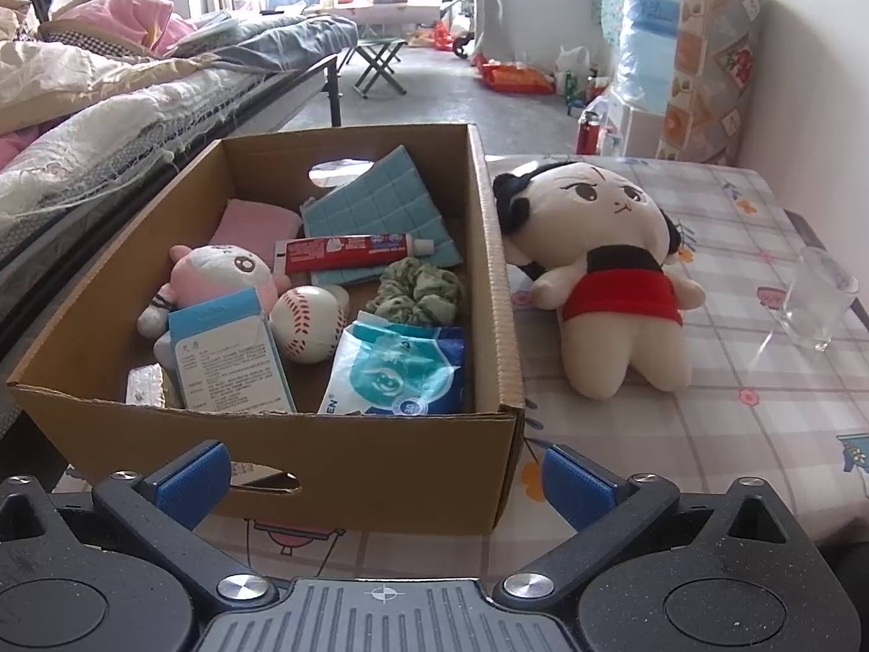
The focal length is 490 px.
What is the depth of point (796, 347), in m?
0.335
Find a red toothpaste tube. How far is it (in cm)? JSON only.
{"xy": [353, 249], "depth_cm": 43.1}
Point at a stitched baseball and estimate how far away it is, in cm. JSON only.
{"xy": [311, 324], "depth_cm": 32.9}
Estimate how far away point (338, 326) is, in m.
0.341
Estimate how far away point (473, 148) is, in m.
0.393
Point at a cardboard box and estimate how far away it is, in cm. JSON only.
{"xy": [385, 457], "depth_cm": 20.5}
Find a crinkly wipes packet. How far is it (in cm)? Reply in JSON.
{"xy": [400, 373], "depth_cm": 29.0}
